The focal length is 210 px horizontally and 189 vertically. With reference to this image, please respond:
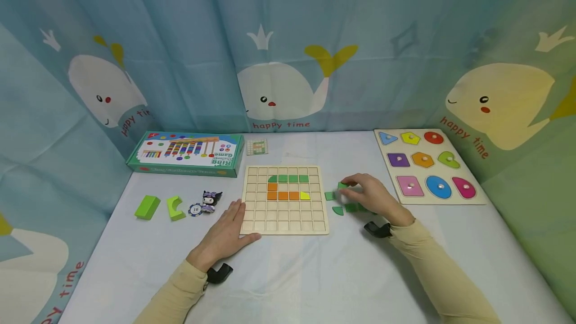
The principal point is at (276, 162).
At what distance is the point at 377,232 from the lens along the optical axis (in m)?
0.477

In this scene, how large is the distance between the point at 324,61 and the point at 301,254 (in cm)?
50.3

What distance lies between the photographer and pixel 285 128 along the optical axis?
71.2 cm

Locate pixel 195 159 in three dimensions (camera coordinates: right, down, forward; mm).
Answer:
(-234, -8, 614)

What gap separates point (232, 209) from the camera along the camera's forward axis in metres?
0.547

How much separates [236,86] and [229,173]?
26.2 cm

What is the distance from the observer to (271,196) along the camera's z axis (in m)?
0.583

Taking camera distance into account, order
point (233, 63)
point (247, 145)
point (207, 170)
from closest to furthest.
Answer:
1. point (233, 63)
2. point (207, 170)
3. point (247, 145)

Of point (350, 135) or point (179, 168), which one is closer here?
point (179, 168)

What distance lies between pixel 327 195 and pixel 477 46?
52.7 centimetres

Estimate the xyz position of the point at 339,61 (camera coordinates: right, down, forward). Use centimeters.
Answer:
(14.7, -26.2, 50.3)

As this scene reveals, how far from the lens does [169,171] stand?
0.621m

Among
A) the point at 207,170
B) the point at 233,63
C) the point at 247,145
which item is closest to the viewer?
the point at 233,63

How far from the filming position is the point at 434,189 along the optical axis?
1.909ft

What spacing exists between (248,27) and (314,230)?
516mm

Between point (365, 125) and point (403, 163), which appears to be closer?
point (403, 163)

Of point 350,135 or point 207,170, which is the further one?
point 350,135

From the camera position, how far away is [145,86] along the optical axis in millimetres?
599

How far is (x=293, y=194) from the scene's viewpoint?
1.919 feet

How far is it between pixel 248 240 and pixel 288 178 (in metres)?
0.215

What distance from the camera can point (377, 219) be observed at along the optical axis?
495mm

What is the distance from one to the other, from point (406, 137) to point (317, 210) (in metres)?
0.418

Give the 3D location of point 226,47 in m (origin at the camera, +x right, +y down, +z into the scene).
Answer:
(-0.109, -0.275, 0.461)
